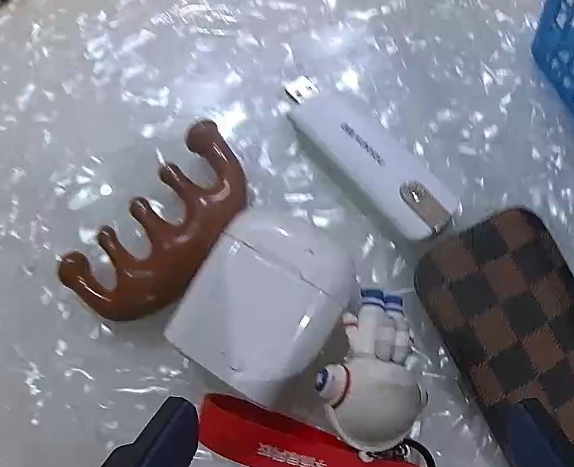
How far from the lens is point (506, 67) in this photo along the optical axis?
0.195m

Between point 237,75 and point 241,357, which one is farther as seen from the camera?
point 237,75

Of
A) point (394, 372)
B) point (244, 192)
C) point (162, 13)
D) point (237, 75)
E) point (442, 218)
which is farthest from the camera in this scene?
point (162, 13)

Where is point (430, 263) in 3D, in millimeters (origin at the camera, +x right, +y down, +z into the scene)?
(53, 11, 149)

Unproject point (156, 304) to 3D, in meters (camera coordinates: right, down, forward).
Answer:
(-0.055, 0.028, 0.166)

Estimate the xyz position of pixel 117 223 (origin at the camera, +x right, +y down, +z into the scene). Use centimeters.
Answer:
(-8.3, -0.7, 19.2)

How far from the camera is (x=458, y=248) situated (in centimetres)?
14.8

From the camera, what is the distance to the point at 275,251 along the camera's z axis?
146mm

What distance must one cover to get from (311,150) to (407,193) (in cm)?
5.2

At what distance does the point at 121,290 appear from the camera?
0.544 ft

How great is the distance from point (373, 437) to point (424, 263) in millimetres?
67

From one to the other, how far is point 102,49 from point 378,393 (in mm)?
257

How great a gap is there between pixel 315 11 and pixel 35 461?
287 millimetres

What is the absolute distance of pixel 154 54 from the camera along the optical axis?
22.6 cm

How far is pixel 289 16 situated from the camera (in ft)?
0.727

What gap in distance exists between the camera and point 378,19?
0.702 ft

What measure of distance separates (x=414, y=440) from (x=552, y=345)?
0.067 metres

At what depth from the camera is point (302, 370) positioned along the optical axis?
0.139m

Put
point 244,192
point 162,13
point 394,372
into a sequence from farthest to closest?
point 162,13 > point 244,192 > point 394,372

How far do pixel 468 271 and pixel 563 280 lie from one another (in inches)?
1.61

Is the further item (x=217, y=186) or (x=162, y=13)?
(x=162, y=13)

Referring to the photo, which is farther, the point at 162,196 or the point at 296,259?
the point at 162,196

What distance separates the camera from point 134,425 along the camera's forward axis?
0.162m
